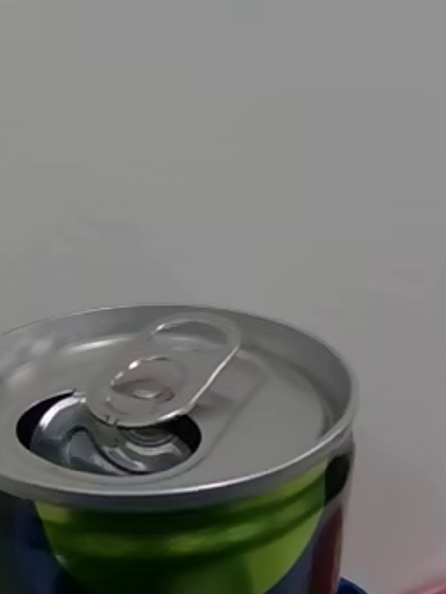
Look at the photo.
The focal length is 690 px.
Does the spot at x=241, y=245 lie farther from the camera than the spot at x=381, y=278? No
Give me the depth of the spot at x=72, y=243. 15.9 centimeters
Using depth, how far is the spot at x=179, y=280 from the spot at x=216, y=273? 1.2 centimeters
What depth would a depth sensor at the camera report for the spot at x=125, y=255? 16.7 centimeters
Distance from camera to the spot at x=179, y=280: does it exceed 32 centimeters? No
